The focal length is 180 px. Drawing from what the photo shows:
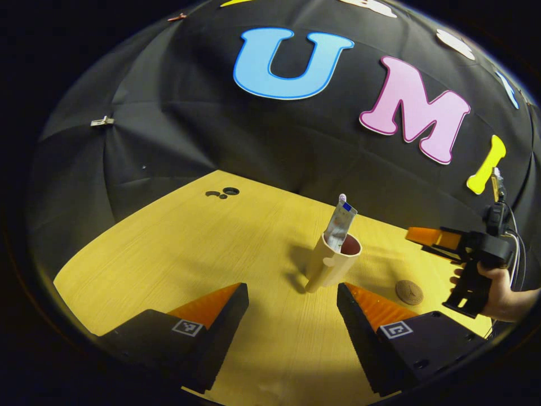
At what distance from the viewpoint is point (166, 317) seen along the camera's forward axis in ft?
0.234

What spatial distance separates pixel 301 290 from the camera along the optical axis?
268 millimetres

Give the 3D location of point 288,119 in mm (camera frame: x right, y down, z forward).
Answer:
(45, -270, 461)

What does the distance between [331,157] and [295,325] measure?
48.0 centimetres

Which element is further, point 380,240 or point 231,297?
point 380,240

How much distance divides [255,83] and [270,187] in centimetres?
39.5

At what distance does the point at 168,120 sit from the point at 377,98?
670 mm

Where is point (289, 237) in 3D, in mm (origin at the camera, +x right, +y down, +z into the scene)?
(43, 89, 400)

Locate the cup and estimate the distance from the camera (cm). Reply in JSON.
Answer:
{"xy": [333, 260], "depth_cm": 22.4}

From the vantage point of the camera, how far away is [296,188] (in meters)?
0.596

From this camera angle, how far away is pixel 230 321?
3.74 inches

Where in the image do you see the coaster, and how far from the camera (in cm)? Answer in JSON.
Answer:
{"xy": [409, 291], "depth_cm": 27.0}

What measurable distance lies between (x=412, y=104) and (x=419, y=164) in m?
0.212

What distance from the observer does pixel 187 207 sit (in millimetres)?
423

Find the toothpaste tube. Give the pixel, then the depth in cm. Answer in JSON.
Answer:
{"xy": [340, 225], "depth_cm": 26.5}

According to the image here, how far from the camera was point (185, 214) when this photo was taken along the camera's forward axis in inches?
15.60

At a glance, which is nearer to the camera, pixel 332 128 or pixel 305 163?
pixel 332 128

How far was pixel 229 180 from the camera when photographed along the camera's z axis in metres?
0.615

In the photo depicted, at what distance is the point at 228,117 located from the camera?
50.3 centimetres

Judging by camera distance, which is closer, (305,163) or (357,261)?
(357,261)
